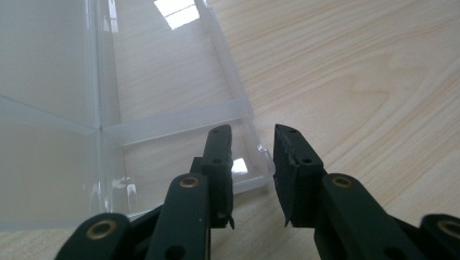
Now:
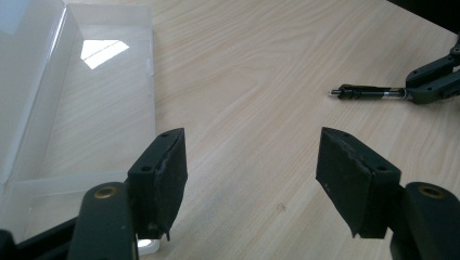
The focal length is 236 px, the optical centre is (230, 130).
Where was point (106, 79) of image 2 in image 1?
[322, 15]
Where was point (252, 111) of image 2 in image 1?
out of view
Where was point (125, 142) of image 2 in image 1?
[355, 77]
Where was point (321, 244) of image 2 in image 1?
out of view
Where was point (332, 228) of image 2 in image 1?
out of view
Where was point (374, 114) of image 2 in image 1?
out of view
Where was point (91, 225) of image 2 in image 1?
on the gripper
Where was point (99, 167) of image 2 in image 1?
[337, 95]
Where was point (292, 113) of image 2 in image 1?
out of view
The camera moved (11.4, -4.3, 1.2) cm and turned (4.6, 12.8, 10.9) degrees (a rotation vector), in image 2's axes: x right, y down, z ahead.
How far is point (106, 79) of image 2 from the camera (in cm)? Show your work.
In image 1: (322, 15)
Lens distortion: small
Corrected for the turn = (322, 15) rotated by (-4.6, -12.8, -10.9) degrees = (244, 33)
Parallax in x = 244 - 106 = 138 px
Pixels from centre = 244 - 230 = 14 px
Depth = (focal length * move right - pixels from centre * move ahead) / parallax = (236 * 11.4 - 14 * 1.2) / 138 = (2690.4 - 16.8) / 138 = 2673.6 / 138 = 19.4 cm
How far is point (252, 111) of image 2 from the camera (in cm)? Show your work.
In image 1: out of view, so can't triangulate
Depth by eye: about 19.8 cm
